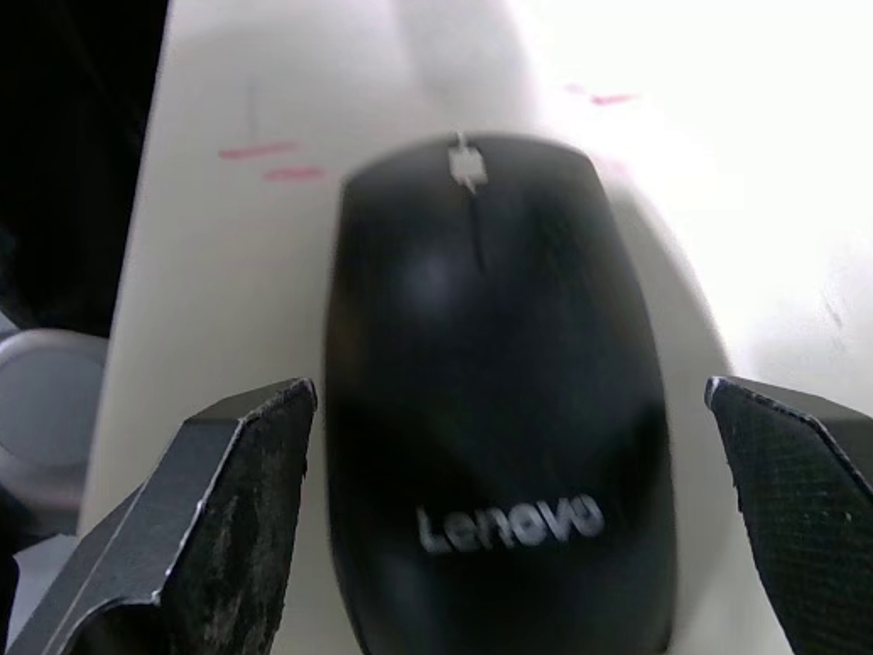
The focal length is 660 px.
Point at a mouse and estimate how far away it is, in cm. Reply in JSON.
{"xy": [502, 519], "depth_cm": 9.2}
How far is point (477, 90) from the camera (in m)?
0.18
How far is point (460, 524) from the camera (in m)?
0.09
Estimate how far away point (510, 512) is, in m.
0.09
